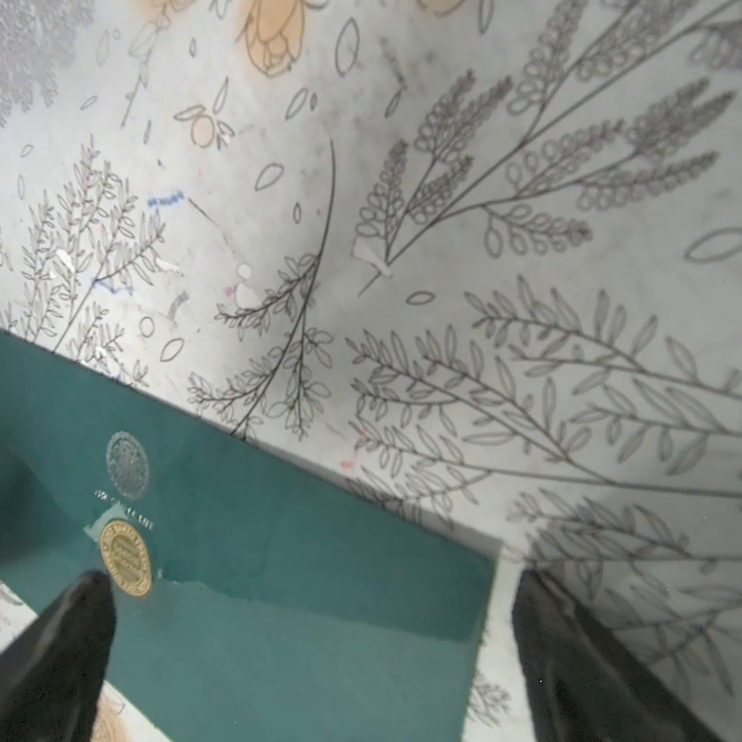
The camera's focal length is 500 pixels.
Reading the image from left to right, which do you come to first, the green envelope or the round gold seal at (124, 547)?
the round gold seal
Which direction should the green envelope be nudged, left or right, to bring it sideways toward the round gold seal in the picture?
left
